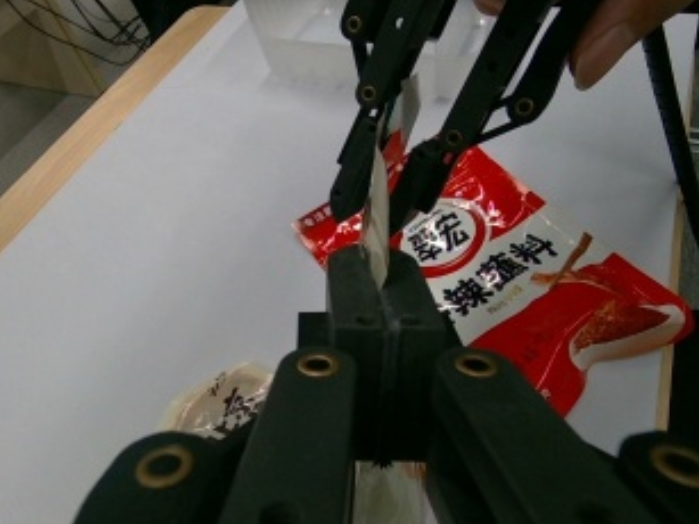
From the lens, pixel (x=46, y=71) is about 158 centimeters away.
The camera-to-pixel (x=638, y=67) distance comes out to 44 centimeters.
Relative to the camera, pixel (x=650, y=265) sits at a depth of 33 centimeters.
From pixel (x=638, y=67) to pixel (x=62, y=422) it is 53 centimeters.
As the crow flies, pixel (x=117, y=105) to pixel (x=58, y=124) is 124 centimeters.
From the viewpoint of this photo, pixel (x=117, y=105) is 55 centimeters away.
